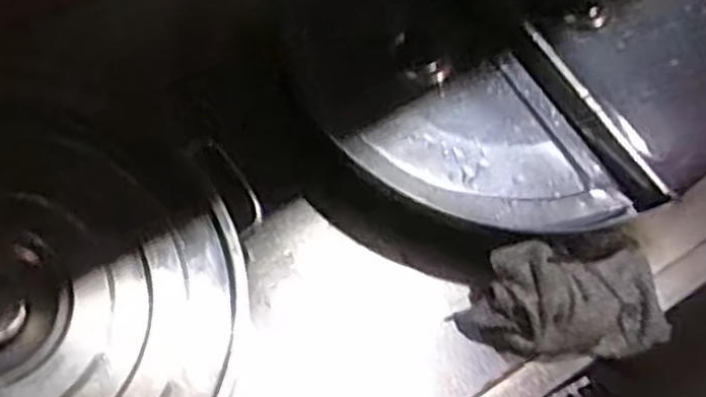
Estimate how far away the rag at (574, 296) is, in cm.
65.6
